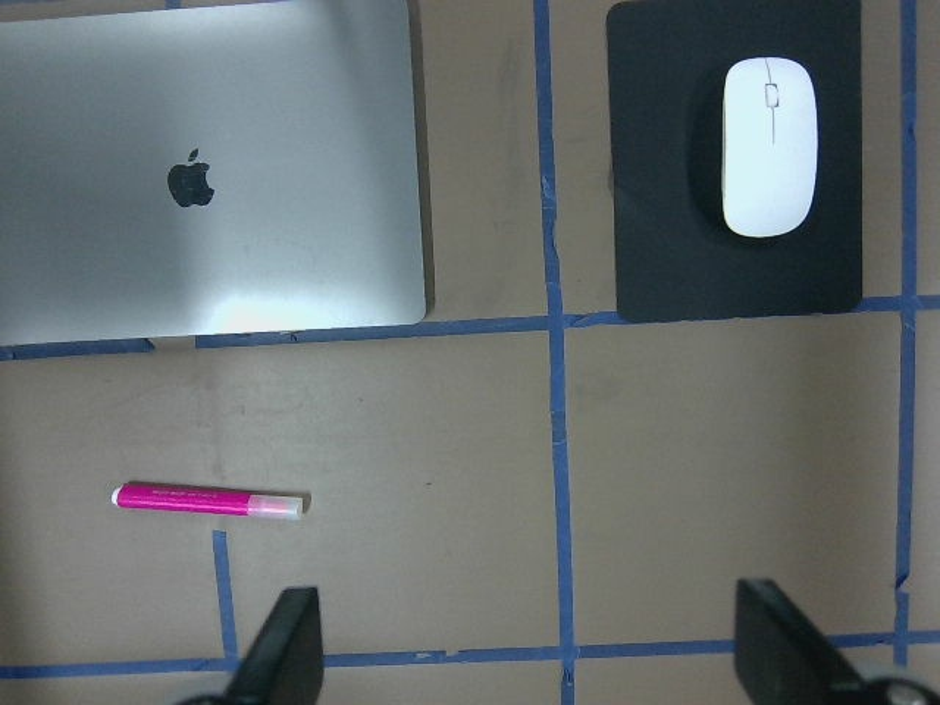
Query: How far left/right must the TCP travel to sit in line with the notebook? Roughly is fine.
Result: 0.19 m to the left
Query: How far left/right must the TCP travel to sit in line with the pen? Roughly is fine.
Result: 0.20 m to the left
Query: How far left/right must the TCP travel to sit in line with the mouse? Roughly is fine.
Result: 0.17 m to the right
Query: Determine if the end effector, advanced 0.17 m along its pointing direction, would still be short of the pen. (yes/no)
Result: yes
